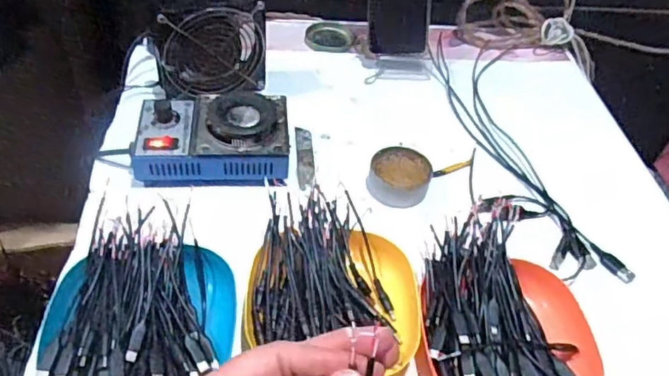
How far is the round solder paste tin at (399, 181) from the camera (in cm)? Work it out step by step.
Edges: (367, 176), (432, 176)
True size ~ 6.8 cm
Apparent size = 432 - 367 = 65 px
Focal length ~ 560 px
Distance = focal length * true size / apparent size = 560 * 6.8 / 65 = 58.6 cm
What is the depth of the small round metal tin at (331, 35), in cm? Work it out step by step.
Edges: (304, 34), (353, 38)
True size ~ 6.8 cm
Apparent size = sqrt((353 - 304)**2 + (38 - 34)**2) = 49 px
Distance = focal length * true size / apparent size = 560 * 6.8 / 49 = 77.7 cm
